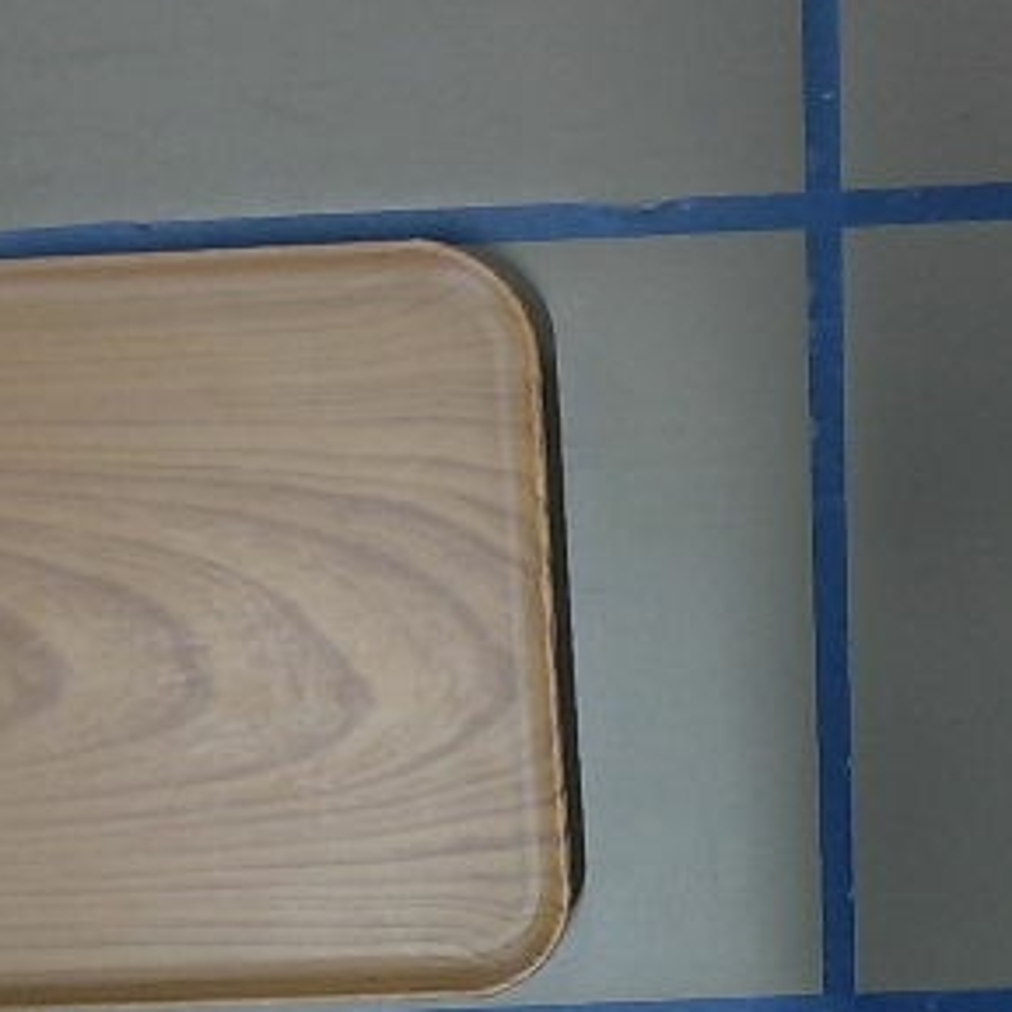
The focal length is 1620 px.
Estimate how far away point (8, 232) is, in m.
0.454
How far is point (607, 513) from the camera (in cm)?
47.0
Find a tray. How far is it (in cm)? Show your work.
Location: (50, 628)
Opposite edges: (33, 263), (63, 1001)
Size in pixels = √((63 − 33)² + (1001 − 263)²) = 739 px
Real size ≈ 22.3 cm
Distance = focal length × real size / size in pixels = 1620 × 22.3 / 739 = 48.9 cm
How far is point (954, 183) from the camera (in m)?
0.449
